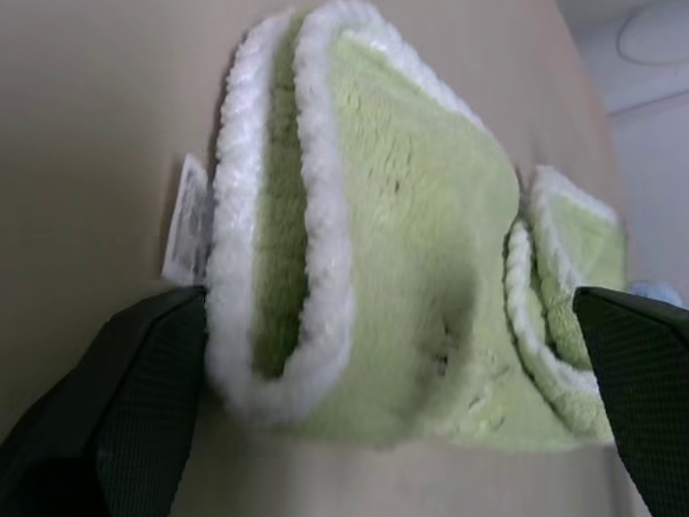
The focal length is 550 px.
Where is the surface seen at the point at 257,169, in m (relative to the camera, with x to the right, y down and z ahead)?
(-0.015, -0.016, 0.097)

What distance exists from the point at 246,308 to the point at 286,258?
1.2 centimetres

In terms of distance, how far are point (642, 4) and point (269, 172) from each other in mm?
997

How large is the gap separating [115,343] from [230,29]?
7.3 cm

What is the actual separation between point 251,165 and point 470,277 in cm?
7.4

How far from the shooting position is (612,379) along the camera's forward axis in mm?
92

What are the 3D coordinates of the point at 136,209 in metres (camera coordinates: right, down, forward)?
(-0.033, -0.008, 0.087)

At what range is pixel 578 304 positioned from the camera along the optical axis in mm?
104

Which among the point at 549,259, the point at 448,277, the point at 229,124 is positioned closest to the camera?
the point at 229,124

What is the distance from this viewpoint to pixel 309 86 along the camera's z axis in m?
0.100

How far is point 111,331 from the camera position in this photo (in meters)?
0.070

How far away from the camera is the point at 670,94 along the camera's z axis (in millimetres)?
842

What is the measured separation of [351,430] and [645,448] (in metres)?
0.054

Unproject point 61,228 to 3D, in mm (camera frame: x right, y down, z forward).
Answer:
(-41, -4, 78)

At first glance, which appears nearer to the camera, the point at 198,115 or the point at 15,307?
the point at 15,307

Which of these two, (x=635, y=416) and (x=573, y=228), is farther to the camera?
(x=573, y=228)

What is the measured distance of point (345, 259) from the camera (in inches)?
3.58

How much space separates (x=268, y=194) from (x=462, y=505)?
112 millimetres

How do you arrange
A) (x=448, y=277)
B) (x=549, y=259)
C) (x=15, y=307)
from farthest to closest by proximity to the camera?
(x=549, y=259), (x=448, y=277), (x=15, y=307)

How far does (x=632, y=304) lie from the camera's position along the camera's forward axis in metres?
0.088

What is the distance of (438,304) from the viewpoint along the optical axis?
0.433ft

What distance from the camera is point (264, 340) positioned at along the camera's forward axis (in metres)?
0.089
